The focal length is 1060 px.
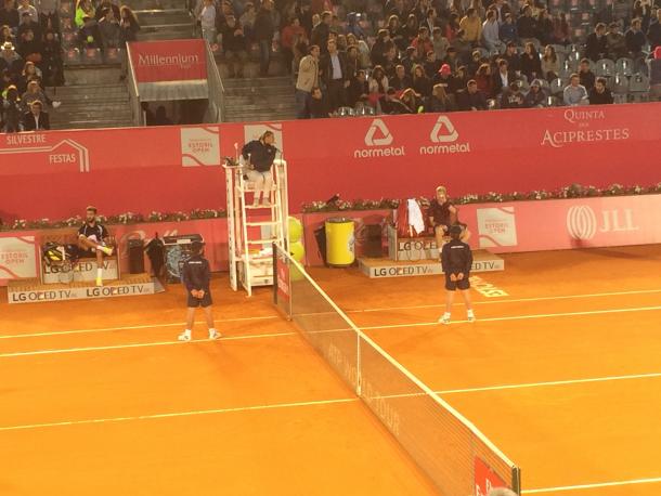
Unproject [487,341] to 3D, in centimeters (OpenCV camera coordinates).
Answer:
(251, 151, 1702)

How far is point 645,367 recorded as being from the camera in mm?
15266

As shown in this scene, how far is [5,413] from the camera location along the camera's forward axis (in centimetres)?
1406

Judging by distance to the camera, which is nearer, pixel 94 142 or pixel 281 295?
pixel 281 295

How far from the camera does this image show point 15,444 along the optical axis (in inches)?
503

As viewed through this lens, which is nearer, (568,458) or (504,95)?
(568,458)

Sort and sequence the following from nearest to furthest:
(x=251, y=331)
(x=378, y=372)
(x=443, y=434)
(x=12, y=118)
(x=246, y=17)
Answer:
1. (x=443, y=434)
2. (x=378, y=372)
3. (x=251, y=331)
4. (x=12, y=118)
5. (x=246, y=17)

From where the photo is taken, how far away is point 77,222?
23.2 metres

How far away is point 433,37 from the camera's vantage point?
2866 centimetres

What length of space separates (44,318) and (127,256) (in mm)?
3622

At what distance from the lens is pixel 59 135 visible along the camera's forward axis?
2373 cm

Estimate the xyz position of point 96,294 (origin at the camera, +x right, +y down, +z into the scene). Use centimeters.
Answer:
(-478, 94, 2167)

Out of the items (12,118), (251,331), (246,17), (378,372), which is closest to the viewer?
(378,372)

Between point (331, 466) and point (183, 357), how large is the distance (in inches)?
216

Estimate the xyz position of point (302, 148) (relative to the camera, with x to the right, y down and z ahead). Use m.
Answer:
(-0.65, -2.33, 24.91)

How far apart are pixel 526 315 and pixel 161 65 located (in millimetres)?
12008

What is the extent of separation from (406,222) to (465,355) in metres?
7.56

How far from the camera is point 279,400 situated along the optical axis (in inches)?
560

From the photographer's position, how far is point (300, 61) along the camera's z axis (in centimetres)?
2636

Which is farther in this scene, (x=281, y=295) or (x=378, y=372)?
(x=281, y=295)

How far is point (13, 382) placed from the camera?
50.7 ft

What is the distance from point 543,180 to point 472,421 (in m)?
14.2

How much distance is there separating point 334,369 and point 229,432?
297 cm
